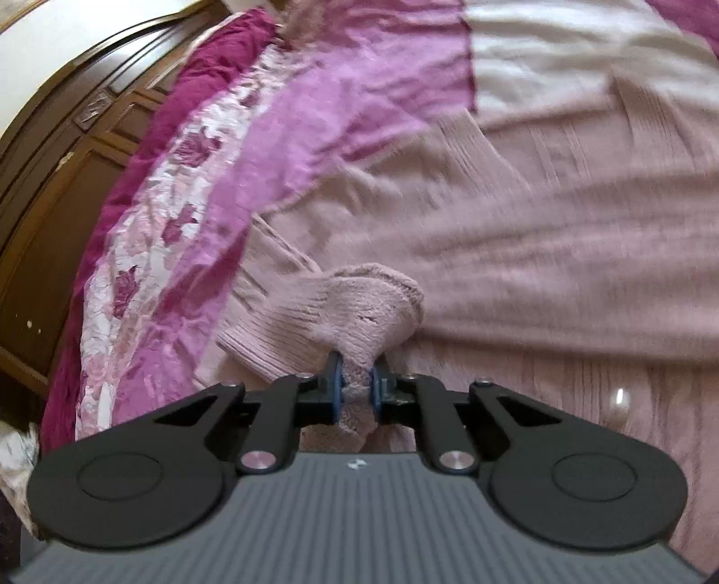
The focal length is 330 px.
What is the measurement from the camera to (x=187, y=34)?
112.1 cm

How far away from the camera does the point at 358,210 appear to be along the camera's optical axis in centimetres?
27.5

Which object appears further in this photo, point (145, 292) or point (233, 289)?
point (145, 292)

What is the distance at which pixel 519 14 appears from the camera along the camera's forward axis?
295mm

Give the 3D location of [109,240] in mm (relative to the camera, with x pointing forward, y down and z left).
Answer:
(534, -79, 503)

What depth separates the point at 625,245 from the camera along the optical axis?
136 millimetres

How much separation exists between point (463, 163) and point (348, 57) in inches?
17.61

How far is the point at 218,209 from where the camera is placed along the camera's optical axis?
1.486 ft

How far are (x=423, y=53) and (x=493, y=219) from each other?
329 mm

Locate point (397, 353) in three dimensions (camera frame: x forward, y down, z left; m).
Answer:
(0.188, 0.042, -0.022)

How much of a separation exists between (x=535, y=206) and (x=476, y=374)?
108mm

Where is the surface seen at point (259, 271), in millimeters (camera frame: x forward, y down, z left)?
(274, -7, 84)

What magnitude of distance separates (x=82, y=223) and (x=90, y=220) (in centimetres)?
3.1

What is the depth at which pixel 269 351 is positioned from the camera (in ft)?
0.59

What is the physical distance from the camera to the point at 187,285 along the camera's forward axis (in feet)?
1.25

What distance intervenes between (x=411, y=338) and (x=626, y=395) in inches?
4.76

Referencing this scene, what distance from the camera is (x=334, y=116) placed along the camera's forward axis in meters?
0.41

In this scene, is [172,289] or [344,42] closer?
[172,289]

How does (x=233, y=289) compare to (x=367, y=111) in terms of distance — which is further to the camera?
(x=367, y=111)

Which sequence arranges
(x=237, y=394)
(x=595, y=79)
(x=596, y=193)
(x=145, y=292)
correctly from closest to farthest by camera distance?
(x=237, y=394), (x=596, y=193), (x=595, y=79), (x=145, y=292)

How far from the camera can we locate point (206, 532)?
3.5cm

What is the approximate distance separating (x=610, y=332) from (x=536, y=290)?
4.7 centimetres

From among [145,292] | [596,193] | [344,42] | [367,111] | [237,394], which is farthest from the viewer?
[344,42]
